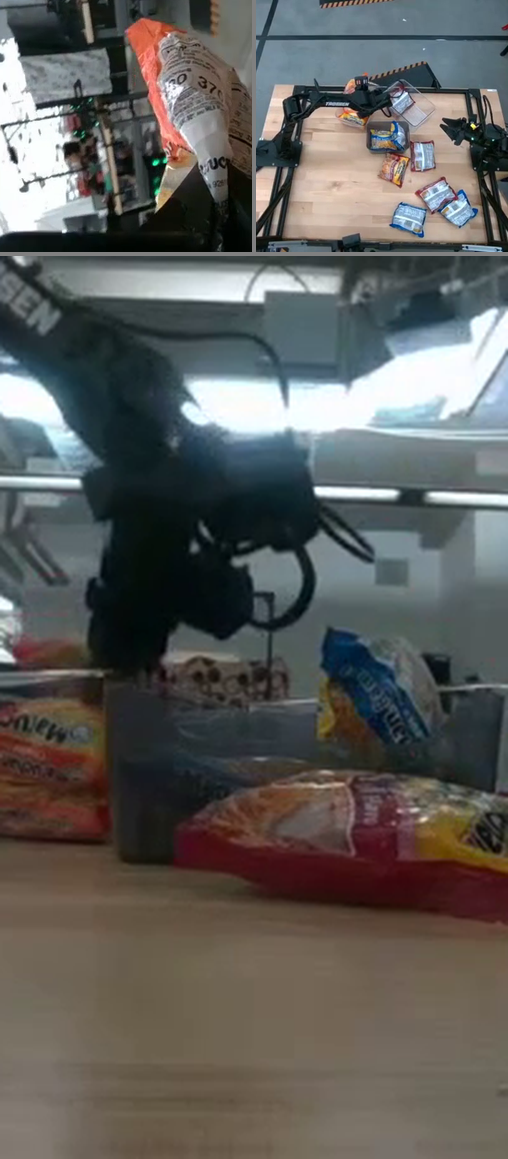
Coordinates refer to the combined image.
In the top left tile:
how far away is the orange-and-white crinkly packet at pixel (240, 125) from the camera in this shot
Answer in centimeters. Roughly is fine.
I'd estimate 11 cm.
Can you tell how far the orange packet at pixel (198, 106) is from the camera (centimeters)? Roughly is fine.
Looks like 9 cm.
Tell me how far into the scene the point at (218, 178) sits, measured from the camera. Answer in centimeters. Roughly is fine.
Roughly 8 cm from the viewpoint.
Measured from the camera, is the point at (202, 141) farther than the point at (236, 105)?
No
